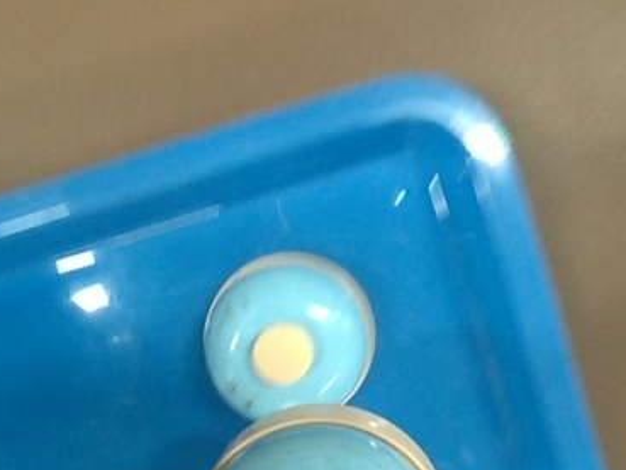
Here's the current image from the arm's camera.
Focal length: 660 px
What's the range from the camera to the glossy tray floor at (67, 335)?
about 26.6 centimeters
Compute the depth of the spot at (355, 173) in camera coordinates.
about 25.9 centimeters
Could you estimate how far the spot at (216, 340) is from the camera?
about 22.9 centimeters
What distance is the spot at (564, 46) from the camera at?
about 25.6 centimeters
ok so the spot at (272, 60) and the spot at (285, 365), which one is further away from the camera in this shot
the spot at (272, 60)
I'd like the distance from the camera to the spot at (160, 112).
about 26.8 centimeters
